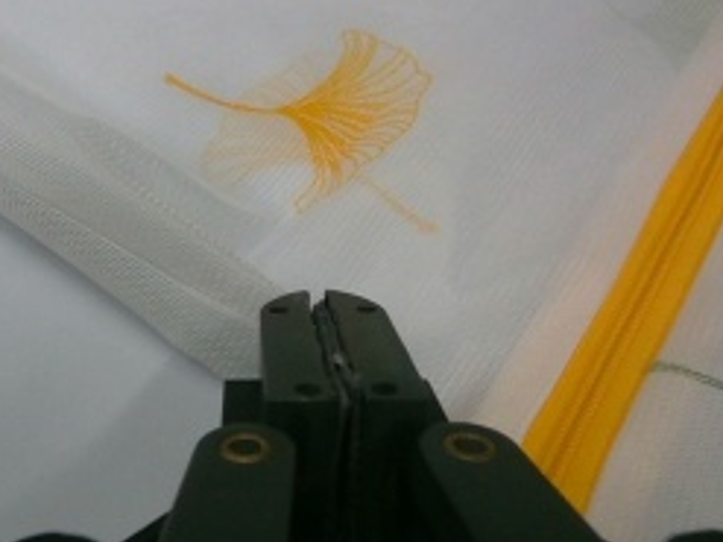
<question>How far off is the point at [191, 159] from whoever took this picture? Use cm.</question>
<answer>13.6</answer>
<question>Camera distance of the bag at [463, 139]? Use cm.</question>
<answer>15.2</answer>
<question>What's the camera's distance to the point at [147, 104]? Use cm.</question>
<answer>14.6</answer>
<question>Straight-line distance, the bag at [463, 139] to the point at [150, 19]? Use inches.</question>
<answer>3.3</answer>
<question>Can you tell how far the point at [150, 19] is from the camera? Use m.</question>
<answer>0.158</answer>
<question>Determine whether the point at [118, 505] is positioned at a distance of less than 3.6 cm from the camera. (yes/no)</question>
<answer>no</answer>
